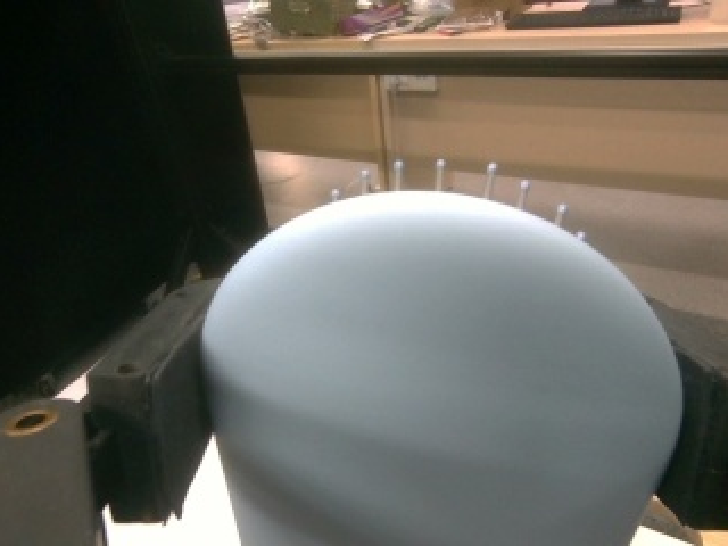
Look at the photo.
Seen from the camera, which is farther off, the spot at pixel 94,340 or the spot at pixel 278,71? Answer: The spot at pixel 94,340.
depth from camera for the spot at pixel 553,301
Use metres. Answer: Roughly 0.07 metres.
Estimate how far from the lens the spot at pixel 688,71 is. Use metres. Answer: Roughly 0.82 metres.
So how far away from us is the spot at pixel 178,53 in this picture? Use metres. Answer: Roughly 1.30 metres.
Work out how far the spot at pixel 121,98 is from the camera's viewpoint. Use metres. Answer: Roughly 1.27 metres.
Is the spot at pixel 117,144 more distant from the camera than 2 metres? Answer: No.
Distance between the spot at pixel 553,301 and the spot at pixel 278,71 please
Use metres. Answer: Roughly 1.24 metres.
